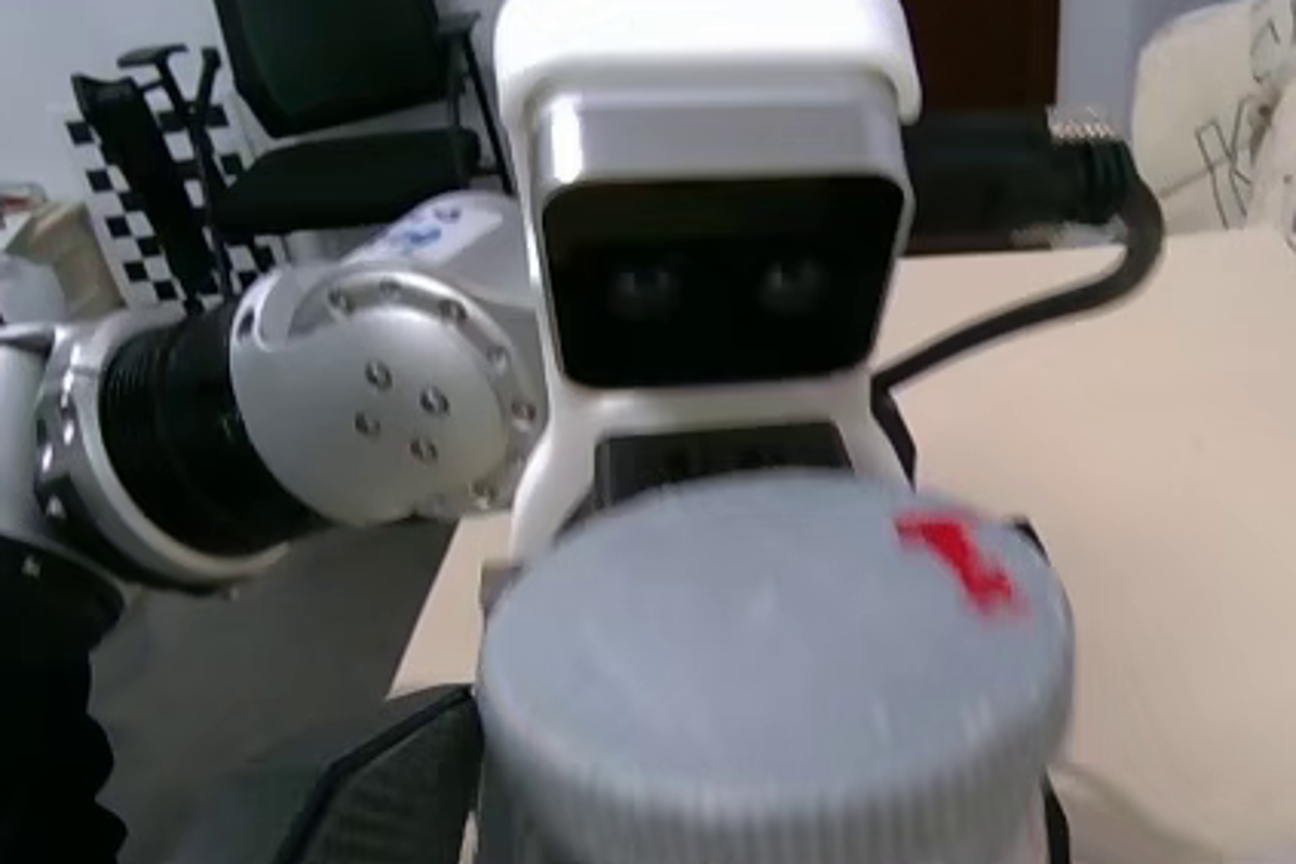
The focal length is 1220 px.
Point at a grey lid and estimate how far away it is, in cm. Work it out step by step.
Position in the image: (746, 684)
Opposite edges: (482, 680), (1070, 680)
Span in pixels = 1070 − 482 = 588 px
True span ≈ 4.5 cm
Depth = focal length × true span / span in pixels = 1220 × 4.5 / 588 = 9.3 cm
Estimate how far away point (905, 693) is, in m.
0.086
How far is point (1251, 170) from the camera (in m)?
1.355
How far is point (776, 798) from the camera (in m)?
0.080
